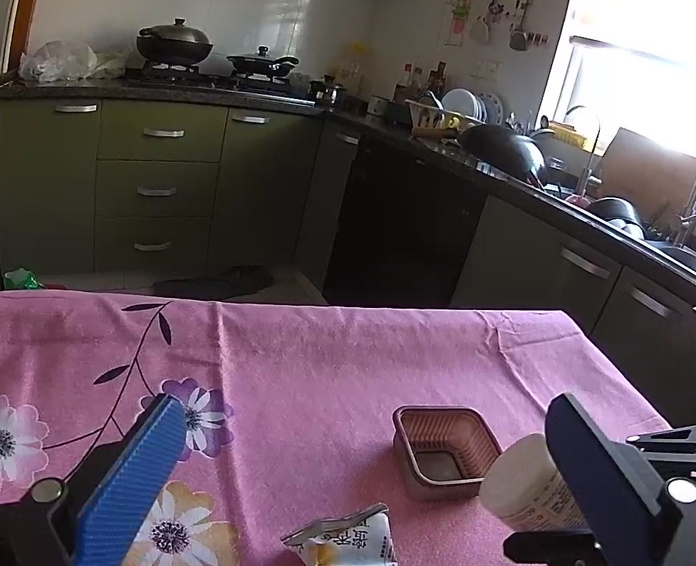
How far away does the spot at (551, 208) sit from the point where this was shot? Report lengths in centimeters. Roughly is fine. 89 centimeters
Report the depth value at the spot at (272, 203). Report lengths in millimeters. 1734 millimeters
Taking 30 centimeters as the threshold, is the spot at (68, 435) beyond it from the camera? Nope
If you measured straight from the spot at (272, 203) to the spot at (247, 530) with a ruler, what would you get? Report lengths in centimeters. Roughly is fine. 162 centimeters
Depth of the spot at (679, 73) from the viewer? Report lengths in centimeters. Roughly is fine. 102 centimeters
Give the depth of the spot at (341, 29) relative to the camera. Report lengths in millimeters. 2006 millimeters
